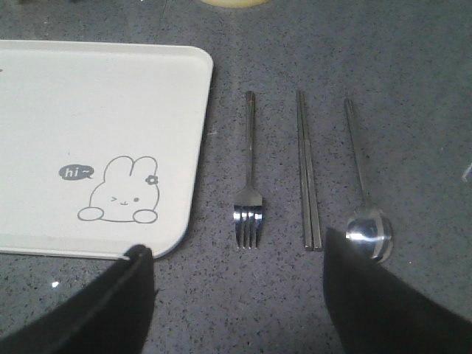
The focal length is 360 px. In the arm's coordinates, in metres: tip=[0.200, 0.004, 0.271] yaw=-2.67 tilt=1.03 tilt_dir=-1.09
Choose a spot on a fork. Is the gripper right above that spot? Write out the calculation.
Fork: pixel (248, 199)
Where the gripper would land: below the picture
Error right in the picture ≈ 0.004 m
Error up in the picture ≈ 0.129 m
Picture right, in the arm's axes = (cos(yaw), sin(yaw)) = (cos(-2.67), sin(-2.67)) = (-0.891, -0.454)
Picture up, in the arm's axes = (-sin(yaw), cos(yaw)) = (0.454, -0.891)
Move = error right * picture right + error up * picture up = 0.004 * (-0.891, -0.454) + 0.129 * (0.454, -0.891) = (0.055, -0.117) m
Target = tip + move = (0.200, 0.004) + (0.055, -0.117) = (0.255, -0.113) m
Distance to move = sqrt(0.055^2 + (-0.117)^2) = 0.129 m
Lined up (within 0.02 m)? 0.129 >= 0.02, so no
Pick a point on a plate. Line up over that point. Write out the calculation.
Plate: pixel (102, 119)
Where the gripper would land: below the picture
Error right in the picture ≈ -0.144 m
Error up in the picture ≈ 0.228 m
Picture right, in the arm's axes = (cos(yaw), sin(yaw)) = (cos(-2.67), sin(-2.67)) = (-0.891, -0.454)
Picture up, in the arm's axes = (-sin(yaw), cos(yaw)) = (0.454, -0.891)
Move = error right * picture right + error up * picture up = -0.144 * (-0.891, -0.454) + 0.228 * (0.454, -0.891) = (0.232, -0.138) m
Target = tip + move = (0.200, 0.004) + (0.232, -0.138) = (0.432, -0.134) m
Distance to move = sqrt(0.232^2 + (-0.138)^2) = 0.270 m
Lined up already (within 0.02 m)? 0.270 >= 0.02, so no
